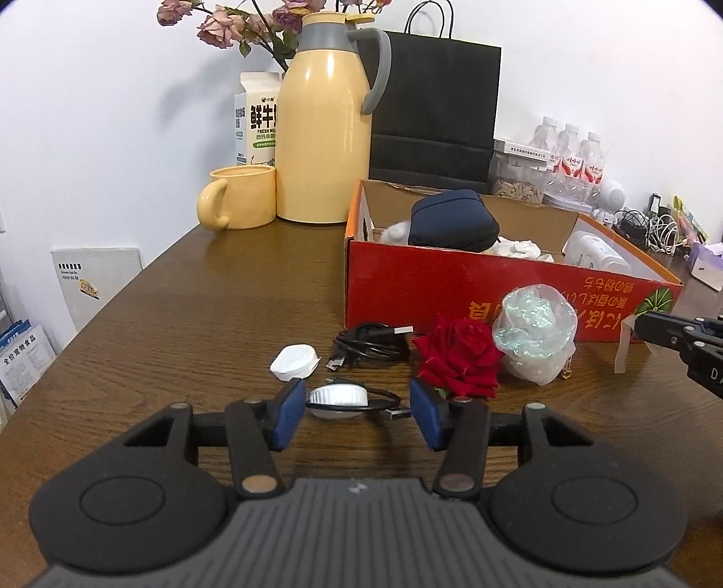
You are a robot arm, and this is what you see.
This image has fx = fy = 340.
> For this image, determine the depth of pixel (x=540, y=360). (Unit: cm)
Roughly 17.7 cm.
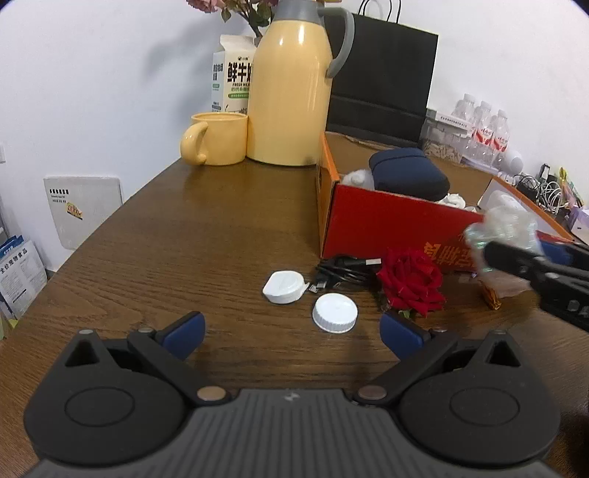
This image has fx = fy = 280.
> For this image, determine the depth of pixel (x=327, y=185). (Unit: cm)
Roughly 23.1 cm.
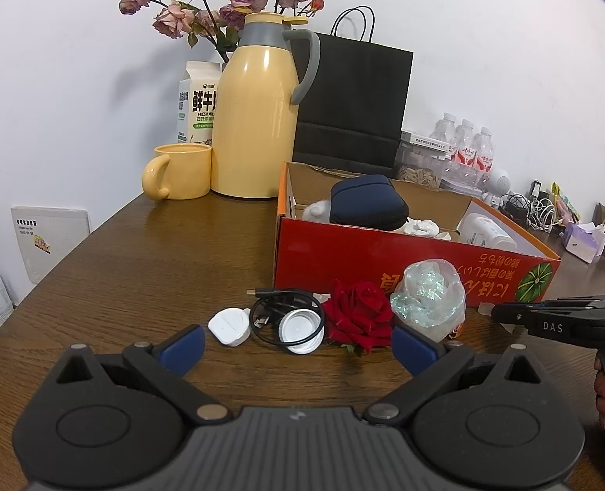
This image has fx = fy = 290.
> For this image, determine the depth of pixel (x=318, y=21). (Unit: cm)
Roughly 54.2 cm.
